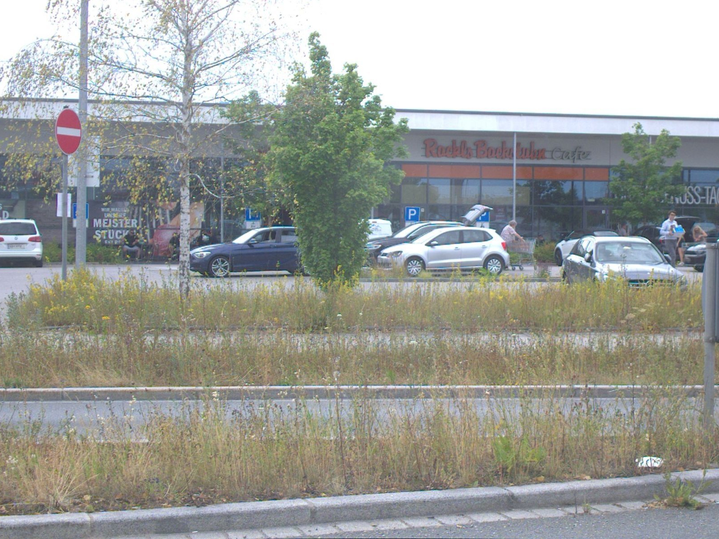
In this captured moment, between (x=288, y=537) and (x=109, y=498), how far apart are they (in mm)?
917

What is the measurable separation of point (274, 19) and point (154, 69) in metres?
2.02

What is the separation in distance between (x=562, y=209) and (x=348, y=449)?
7046 centimetres

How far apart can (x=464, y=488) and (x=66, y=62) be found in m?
14.3

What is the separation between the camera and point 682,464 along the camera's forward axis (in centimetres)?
846

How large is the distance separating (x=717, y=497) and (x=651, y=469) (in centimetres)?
37

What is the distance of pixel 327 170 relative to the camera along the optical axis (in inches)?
1044

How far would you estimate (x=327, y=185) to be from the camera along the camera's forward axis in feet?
89.0

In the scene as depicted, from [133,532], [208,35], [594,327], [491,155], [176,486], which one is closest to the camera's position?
[133,532]

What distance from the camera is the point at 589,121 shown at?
66959 mm

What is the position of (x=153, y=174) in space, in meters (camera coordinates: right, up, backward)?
(-2.83, 1.30, -21.18)

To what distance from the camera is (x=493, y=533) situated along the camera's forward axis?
7359 mm

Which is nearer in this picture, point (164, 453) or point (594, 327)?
point (164, 453)

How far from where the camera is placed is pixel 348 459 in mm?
8215

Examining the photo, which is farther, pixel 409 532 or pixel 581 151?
pixel 581 151

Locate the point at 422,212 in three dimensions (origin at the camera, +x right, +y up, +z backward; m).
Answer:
(2.62, 2.34, -63.60)

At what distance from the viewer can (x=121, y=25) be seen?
22.0 meters

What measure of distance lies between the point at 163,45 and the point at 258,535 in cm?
1653

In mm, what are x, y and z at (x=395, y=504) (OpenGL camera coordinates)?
(177, -1147, -7573)

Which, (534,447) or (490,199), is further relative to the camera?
(490,199)

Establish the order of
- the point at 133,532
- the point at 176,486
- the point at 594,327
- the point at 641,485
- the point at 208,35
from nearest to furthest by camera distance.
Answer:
the point at 133,532, the point at 176,486, the point at 641,485, the point at 594,327, the point at 208,35

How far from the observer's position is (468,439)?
26.5 ft

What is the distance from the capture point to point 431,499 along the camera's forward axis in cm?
758
